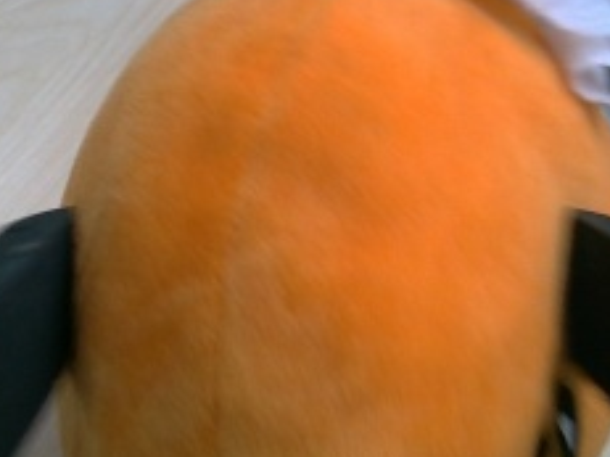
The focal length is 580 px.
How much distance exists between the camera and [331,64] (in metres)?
0.083

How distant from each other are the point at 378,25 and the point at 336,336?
4.8 cm

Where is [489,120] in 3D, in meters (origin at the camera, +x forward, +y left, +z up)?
(0.087, -0.028, 0.016)

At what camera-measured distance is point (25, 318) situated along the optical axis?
6.9cm

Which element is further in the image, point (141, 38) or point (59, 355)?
point (141, 38)

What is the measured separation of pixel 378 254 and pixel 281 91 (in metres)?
0.028

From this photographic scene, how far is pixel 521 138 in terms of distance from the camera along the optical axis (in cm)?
8.4

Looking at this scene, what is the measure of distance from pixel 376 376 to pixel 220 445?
0.020 m

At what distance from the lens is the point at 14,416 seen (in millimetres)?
68

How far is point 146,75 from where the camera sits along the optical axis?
0.083m

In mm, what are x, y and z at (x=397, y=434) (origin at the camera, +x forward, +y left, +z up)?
(70, -11, -24)

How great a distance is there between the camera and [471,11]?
3.37 inches

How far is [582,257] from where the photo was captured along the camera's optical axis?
86 millimetres

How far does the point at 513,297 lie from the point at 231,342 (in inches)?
1.54

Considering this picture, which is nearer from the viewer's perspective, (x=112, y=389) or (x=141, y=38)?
(x=112, y=389)

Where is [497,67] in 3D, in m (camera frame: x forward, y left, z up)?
(0.090, -0.030, 0.025)

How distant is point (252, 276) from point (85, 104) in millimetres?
156

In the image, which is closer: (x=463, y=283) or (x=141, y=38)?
(x=463, y=283)

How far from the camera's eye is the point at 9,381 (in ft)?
0.218

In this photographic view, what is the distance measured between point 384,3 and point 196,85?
0.034m

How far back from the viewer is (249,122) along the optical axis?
0.269ft
